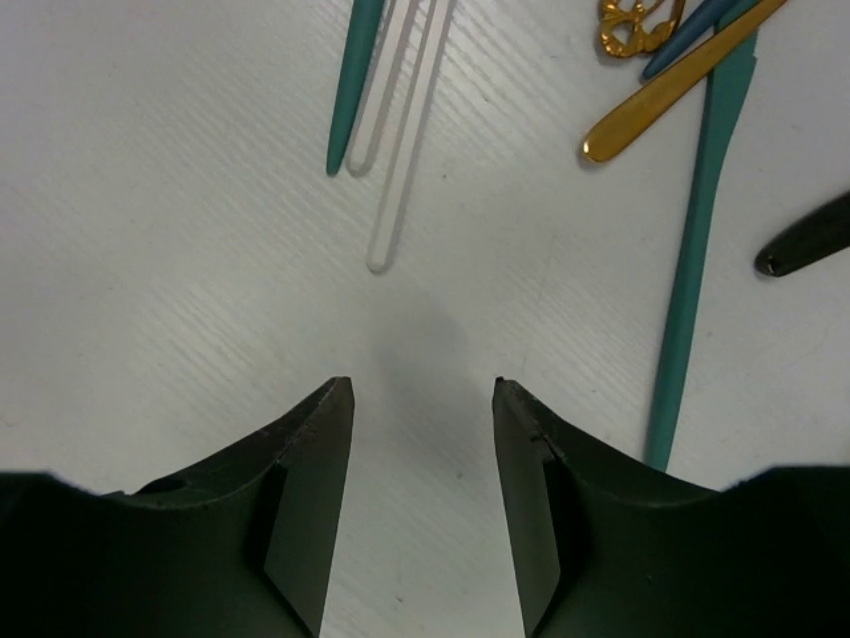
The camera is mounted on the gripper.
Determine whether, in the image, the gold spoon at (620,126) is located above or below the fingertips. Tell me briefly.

The gold spoon at (620,126) appears above the fingertips in the image.

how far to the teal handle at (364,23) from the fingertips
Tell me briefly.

The teal handle at (364,23) is 10.8 cm away.

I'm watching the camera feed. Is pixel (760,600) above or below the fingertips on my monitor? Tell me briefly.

Pixel (760,600) appears below the fingertips in the shot.

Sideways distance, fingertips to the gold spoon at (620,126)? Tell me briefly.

It comes to 6.2 cm right.

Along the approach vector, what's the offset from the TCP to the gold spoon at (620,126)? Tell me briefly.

Estimated 6.9 cm.

